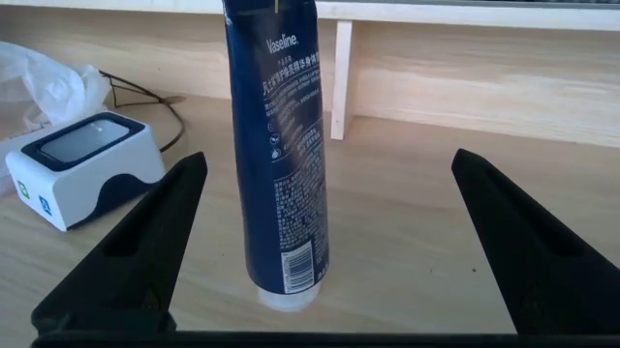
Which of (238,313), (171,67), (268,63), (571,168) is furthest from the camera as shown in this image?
(171,67)

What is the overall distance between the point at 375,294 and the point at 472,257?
94 mm

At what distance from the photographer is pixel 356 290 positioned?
9.27 inches

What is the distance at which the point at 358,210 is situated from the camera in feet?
1.04

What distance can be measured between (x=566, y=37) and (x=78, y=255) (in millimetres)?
531

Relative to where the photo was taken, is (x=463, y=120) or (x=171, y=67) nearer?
(x=463, y=120)

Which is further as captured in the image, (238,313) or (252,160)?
(238,313)

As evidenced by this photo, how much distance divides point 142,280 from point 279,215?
0.297 ft

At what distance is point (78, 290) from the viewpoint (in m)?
0.06

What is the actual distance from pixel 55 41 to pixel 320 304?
795 millimetres

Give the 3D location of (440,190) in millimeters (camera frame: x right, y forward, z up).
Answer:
(139, 343, -19)

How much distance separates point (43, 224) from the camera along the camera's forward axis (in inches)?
11.48

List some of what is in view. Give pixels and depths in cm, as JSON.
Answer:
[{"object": "tube", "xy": [281, 145], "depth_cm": 14.2}]

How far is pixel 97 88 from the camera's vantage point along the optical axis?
460 millimetres

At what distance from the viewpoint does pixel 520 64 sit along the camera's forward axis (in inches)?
15.08

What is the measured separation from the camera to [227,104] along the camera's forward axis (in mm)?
573

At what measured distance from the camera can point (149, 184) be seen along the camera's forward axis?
0.34 metres

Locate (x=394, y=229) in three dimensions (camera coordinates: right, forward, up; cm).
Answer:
(7.6, 29.3, -5.1)
